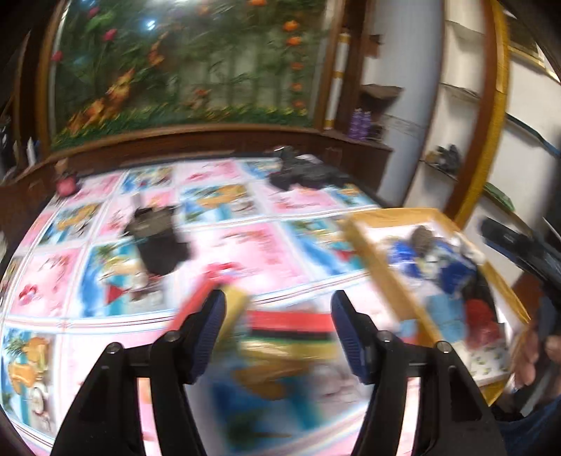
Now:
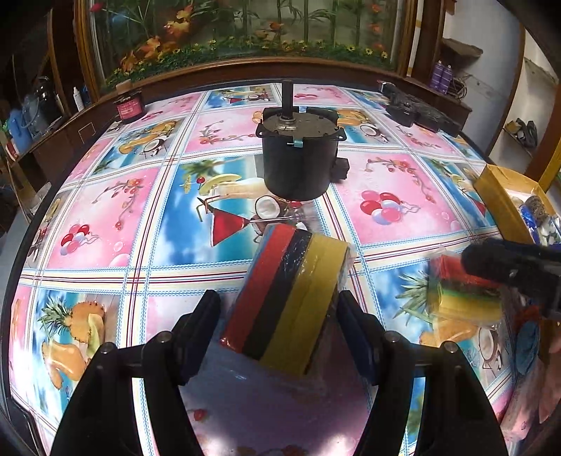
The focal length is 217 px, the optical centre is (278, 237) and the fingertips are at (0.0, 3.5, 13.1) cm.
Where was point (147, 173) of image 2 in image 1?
[73, 252]
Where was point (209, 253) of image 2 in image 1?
[103, 310]
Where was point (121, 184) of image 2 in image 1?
[56, 259]
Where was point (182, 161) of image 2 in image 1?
[95, 243]
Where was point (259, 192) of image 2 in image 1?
[137, 269]
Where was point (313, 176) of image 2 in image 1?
[165, 259]
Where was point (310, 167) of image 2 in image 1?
[162, 253]
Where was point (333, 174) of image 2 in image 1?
[187, 254]
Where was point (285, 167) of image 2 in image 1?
[146, 254]
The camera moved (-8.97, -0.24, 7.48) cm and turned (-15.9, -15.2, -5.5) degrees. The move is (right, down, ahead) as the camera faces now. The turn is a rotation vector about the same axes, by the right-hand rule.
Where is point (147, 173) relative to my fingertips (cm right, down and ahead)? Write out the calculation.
Same point in image 1: (73, 252)
Lens distortion: too large to triangulate
Depth by eye ≈ 19.8 cm
Right of the camera ≈ -14.3 cm
Down from the camera ≈ -7.0 cm
From the fingertips = (right, down, depth) − fingertips = (-14.3, -7.0, 19.8) − (0.0, 3.5, 13.1) = (-14.3, -10.5, 6.7) cm
Between the fingers? no
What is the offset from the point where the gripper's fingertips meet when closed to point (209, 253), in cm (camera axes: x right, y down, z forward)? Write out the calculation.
Same point in image 1: (103, 310)
Lens distortion: too large to triangulate
Depth by eye ≈ 14.3 cm
Right of the camera ≈ -4.8 cm
Down from the camera ≈ 1.1 cm
From the fingertips = (right, down, depth) − fingertips = (-4.8, 1.1, 14.3) − (0.0, 3.5, 13.1) = (-4.8, -2.4, 1.2) cm
Between the fingers? no
